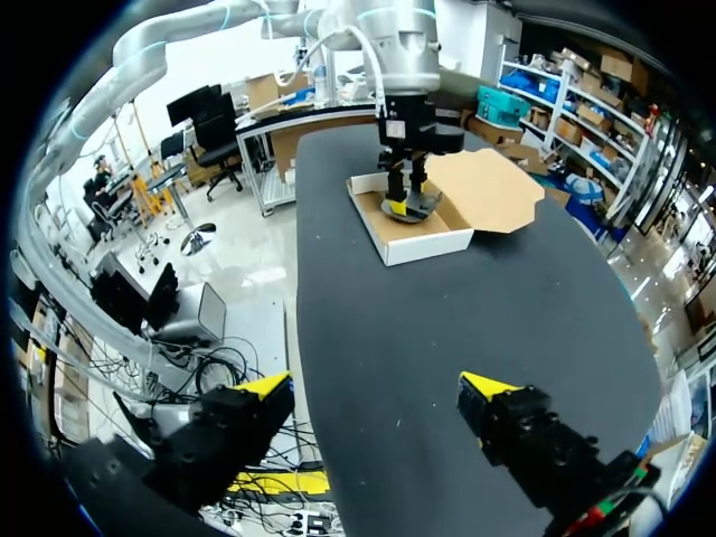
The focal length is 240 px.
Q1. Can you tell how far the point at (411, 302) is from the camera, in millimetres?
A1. 300 millimetres

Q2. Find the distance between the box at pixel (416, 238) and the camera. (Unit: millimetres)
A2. 309 millimetres

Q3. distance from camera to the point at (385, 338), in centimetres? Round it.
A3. 27 centimetres

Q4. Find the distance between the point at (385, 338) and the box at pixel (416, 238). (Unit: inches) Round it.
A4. 5 inches

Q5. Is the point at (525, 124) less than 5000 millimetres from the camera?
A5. yes

